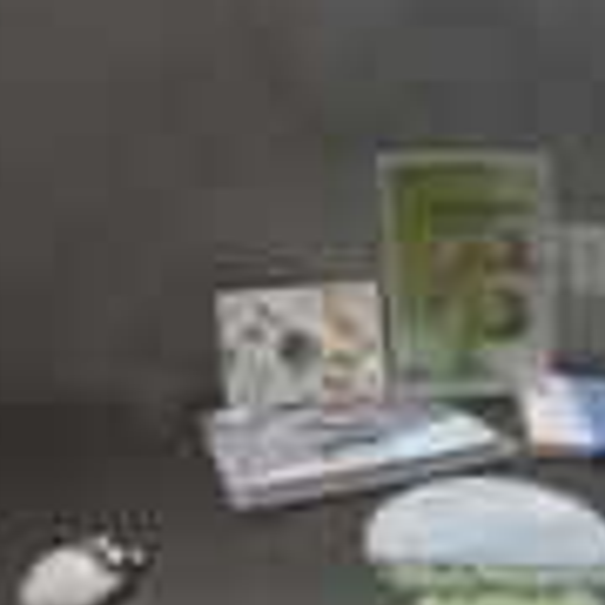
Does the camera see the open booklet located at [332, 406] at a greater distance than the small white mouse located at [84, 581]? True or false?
true
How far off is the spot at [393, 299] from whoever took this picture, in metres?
0.729 metres
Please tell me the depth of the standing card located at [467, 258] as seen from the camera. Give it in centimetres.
71.4 centimetres
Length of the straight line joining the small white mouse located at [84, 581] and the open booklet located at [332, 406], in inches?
16.3 inches
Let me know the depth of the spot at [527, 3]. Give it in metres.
0.724 metres
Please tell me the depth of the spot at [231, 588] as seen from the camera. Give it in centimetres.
39.5 centimetres
